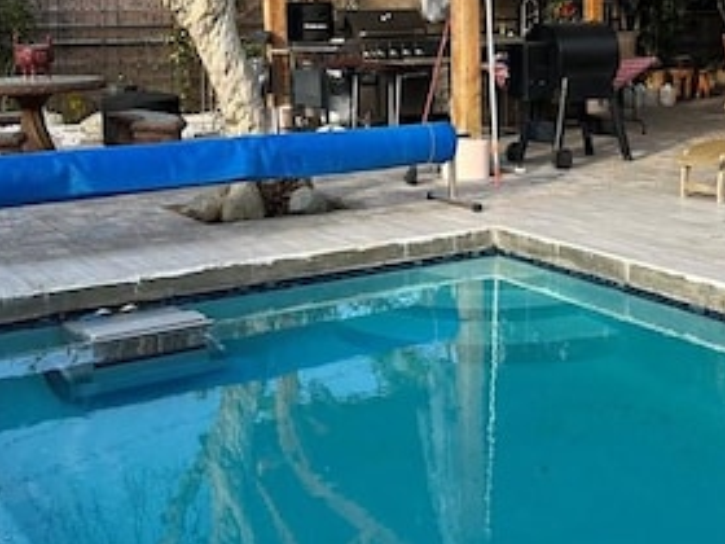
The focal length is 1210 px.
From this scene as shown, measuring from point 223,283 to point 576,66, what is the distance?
3722 mm

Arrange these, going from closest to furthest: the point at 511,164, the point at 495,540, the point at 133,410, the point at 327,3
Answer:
the point at 495,540 < the point at 133,410 < the point at 511,164 < the point at 327,3

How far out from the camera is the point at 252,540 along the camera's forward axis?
4.05 metres

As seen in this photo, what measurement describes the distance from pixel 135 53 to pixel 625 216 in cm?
795

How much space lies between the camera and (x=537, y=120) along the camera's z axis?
10.1 m

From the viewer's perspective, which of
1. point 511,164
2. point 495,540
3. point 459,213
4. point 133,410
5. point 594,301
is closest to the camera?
point 495,540

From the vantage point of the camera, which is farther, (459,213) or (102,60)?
(102,60)

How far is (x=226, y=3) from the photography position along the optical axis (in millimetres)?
7533

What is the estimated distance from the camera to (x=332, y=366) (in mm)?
5767

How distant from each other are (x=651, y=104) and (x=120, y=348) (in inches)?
373

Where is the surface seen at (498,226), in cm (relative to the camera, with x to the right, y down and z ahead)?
(82, -27, 727)

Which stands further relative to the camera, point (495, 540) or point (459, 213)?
point (459, 213)

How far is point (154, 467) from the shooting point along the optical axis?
4688 mm

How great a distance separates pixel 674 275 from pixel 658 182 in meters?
2.79

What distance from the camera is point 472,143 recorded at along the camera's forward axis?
868cm

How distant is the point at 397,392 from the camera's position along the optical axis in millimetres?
5420

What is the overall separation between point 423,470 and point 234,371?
142 cm

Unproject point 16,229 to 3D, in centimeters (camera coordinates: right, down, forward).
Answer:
(-213, -28, 788)

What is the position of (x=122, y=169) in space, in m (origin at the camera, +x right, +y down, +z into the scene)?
(-1.26, -0.55, 6.61)

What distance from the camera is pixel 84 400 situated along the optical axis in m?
5.41

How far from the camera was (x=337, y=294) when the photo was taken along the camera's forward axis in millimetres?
6696

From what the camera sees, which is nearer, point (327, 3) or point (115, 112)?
point (115, 112)

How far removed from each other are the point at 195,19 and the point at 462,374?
10.5ft
